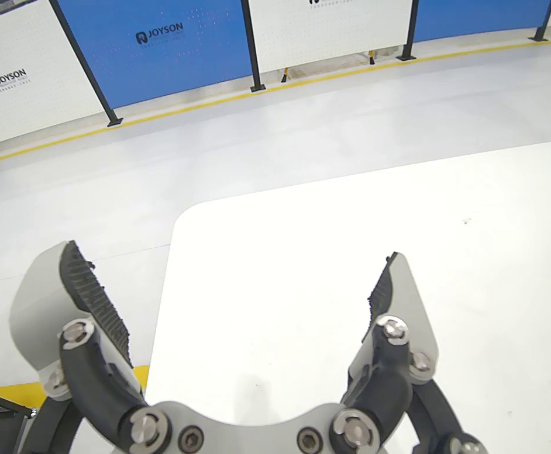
Pick the farther one: the spot at (54, 255) or the spot at (120, 21). -> the spot at (120, 21)
Pick the farther one: the spot at (392, 40) or the spot at (289, 112). -> the spot at (392, 40)
Pick the farther one: the spot at (200, 118) or the spot at (174, 432). -> the spot at (200, 118)
Give me the depth of the spot at (172, 393). -> about 0.23 m
How far is the spot at (120, 21) located from the spot at (392, 40)? -> about 2.37 m
